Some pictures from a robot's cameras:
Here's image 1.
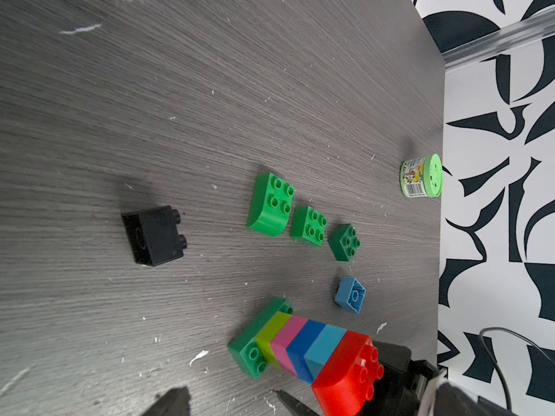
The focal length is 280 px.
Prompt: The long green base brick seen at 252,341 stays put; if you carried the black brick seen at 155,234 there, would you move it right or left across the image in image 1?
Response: Right.

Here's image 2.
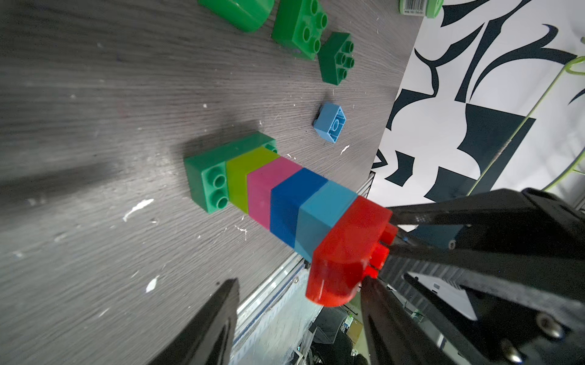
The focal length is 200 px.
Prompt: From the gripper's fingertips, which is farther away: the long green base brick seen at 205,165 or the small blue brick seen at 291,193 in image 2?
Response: The long green base brick.

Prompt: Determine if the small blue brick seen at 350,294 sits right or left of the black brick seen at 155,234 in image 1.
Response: Right.

